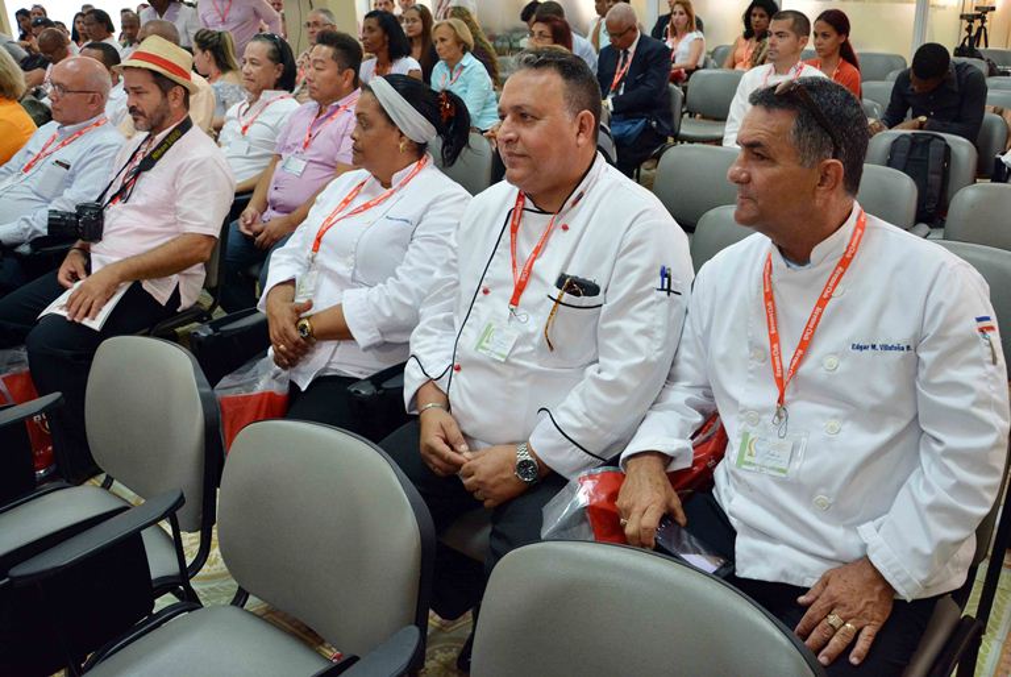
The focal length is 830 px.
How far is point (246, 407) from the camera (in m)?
2.43
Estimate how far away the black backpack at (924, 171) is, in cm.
344.5
